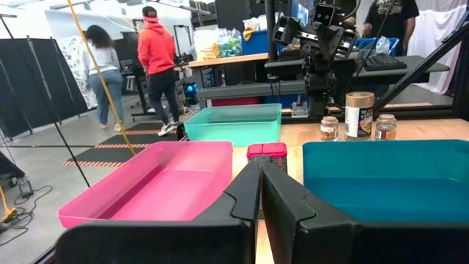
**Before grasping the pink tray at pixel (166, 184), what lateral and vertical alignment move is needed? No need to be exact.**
15 centimetres left, then 20 centimetres down

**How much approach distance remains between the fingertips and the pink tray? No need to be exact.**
32 centimetres

